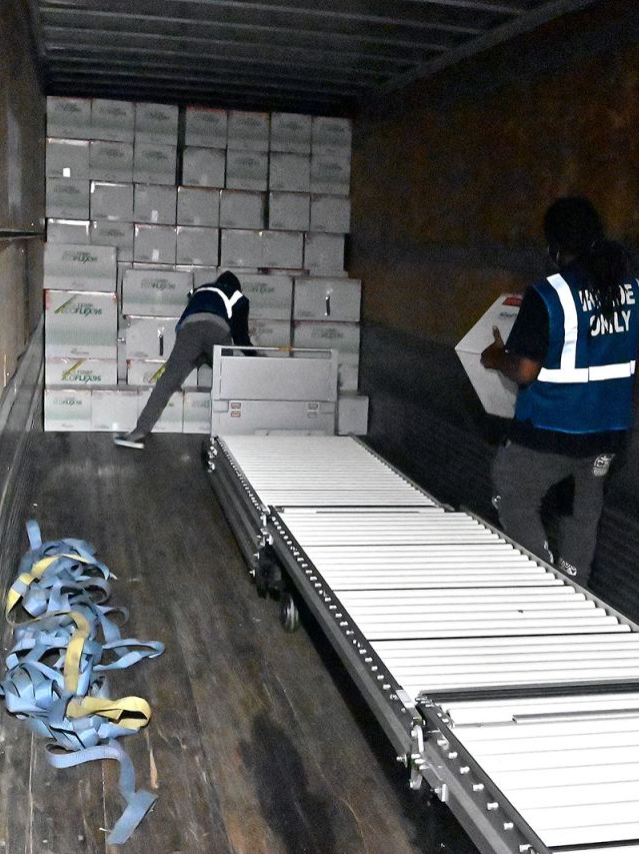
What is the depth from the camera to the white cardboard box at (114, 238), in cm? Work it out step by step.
Edge pixels: (90, 240), (133, 240)
Physical span parallel to the image plane ≈ 33.1 cm
Span in the image = 133 − 90 = 43 px
Focal length ≈ 1140 px
Depth = focal length × physical span ÷ span in the image = 1140 × 33.1 ÷ 43 = 877.5 cm
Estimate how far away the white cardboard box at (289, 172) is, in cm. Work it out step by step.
Edge pixels: (268, 173), (310, 173)
Physical span parallel to the image plane ≈ 32.6 cm
Span in the image = 310 − 268 = 42 px
Depth = focal length × physical span ÷ span in the image = 1140 × 32.6 ÷ 42 = 884.9 cm
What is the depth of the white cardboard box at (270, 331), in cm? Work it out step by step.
Edge pixels: (250, 331), (291, 331)
Physical span parallel to the image plane ≈ 32.1 cm
Span in the image = 291 − 250 = 41 px
Depth = focal length × physical span ÷ span in the image = 1140 × 32.1 ÷ 41 = 892.5 cm
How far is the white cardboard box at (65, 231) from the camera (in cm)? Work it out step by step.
Edge pixels: (46, 231), (90, 232)
Physical span parallel to the image plane ≈ 32.7 cm
Span in the image = √((90 − 46)² + (232 − 231)²) = 44 px
Depth = focal length × physical span ÷ span in the image = 1140 × 32.7 ÷ 44 = 847.2 cm
